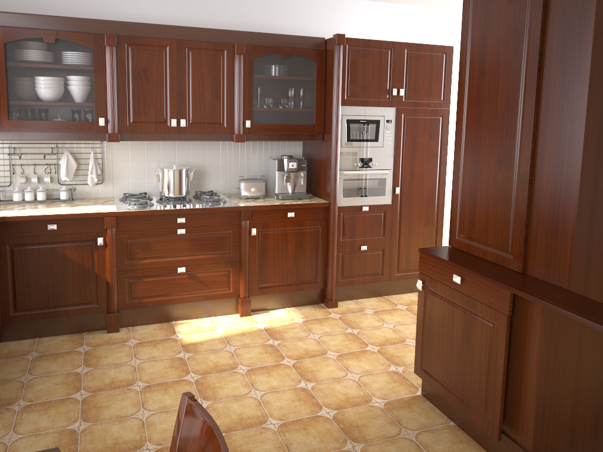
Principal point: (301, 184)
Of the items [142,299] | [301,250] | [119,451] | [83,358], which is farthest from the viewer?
[301,250]

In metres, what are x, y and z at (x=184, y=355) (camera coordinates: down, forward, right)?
(1.03, 3.14, -0.71)

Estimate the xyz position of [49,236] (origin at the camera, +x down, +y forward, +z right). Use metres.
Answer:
(0.33, 3.26, -1.58)

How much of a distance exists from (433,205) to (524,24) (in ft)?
7.48

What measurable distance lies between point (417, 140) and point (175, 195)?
75.8 inches

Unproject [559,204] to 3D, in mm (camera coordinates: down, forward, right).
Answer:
(80, 2055, 1019)

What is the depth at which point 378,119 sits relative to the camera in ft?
13.2

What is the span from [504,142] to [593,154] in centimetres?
39

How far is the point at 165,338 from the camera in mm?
3374

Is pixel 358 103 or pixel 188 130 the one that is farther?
pixel 358 103

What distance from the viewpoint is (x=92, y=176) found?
12.4 ft

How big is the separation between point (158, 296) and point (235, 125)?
1.30 m

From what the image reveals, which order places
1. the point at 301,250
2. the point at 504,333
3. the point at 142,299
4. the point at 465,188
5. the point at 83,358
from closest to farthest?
1. the point at 504,333
2. the point at 465,188
3. the point at 83,358
4. the point at 142,299
5. the point at 301,250

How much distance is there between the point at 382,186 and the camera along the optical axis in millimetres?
4096

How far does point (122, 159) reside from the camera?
3909 millimetres

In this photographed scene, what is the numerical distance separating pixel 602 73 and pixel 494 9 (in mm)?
599

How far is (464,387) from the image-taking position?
2.33 meters

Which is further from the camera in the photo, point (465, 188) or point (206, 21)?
point (206, 21)

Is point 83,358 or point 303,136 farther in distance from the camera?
point 303,136

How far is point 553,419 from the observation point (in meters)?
2.08

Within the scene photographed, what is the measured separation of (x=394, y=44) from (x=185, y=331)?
2573mm

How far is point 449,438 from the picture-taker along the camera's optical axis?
238 cm

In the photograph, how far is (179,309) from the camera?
3.65 meters
